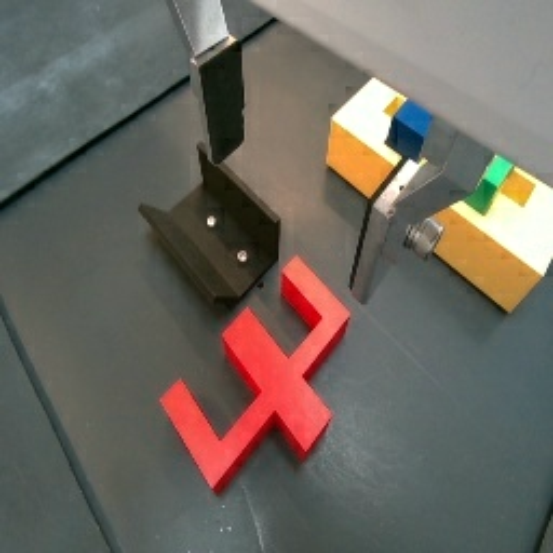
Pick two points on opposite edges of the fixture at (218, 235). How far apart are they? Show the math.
True size ≈ 11.9 cm
Edge pixels: (183, 199), (260, 278)
Apparent size = sqrt((260 - 183)^2 + (278 - 199)^2) = 110 px
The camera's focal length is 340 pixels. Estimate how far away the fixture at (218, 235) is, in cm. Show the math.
Distance = focal length * true size / apparent size = 340 * 11.9 / 110 = 36.8 cm
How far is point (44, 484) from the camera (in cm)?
24.7
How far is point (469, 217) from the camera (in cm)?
31.2
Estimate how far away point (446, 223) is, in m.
0.331
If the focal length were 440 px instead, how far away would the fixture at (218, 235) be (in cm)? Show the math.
Distance = focal length * true size / apparent size = 440 * 11.9 / 110 = 47.6 cm
